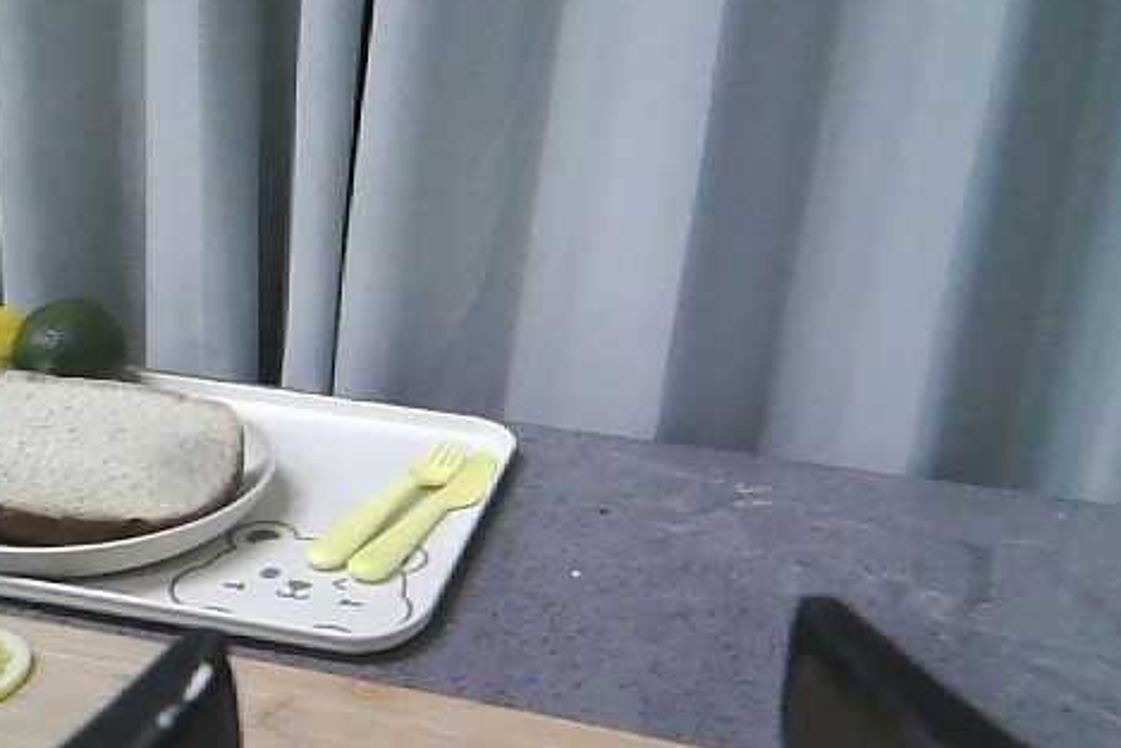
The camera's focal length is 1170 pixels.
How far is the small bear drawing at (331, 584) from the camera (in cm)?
59.1
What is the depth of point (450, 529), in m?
0.62
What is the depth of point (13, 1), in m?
0.77
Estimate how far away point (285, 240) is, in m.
0.81
